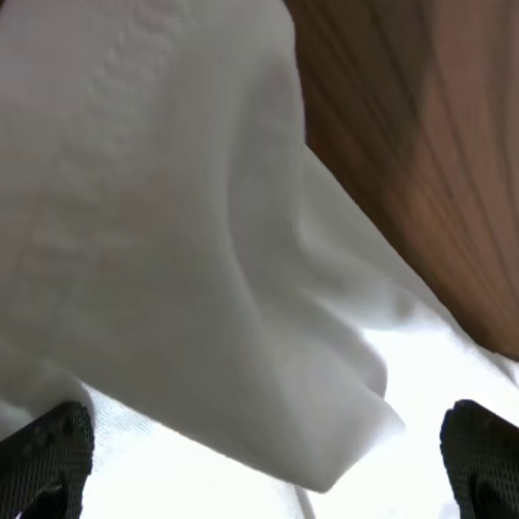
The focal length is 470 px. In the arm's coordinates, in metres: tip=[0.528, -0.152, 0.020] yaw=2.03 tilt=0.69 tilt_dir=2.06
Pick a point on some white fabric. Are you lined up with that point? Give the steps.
White fabric: pixel (131, 250)
Where the gripper would land if lowered straight down: (218, 384)
Error right in the picture ≈ -0.014 m
Error up in the picture ≈ 0.036 m
Picture right, in the arm's axes = (cos(yaw), sin(yaw)) = (cos(2.03), sin(2.03)) = (-0.443, 0.896)
Picture up, in the arm's axes = (-sin(yaw), cos(yaw)) = (-0.896, -0.443)
Move = error right × picture right + error up × picture up = -0.014 × (-0.443, 0.896) + 0.036 × (-0.896, -0.443) = (-0.026, -0.028) m
New position = tip + move = (0.528, -0.152) + (-0.026, -0.028) = (0.502, -0.180) m
Distance to move = √((-0.026)² + (-0.028)²) = 0.038 m
Lined up (within 0.02 m)? 0.038 ≥ 0.02, so no
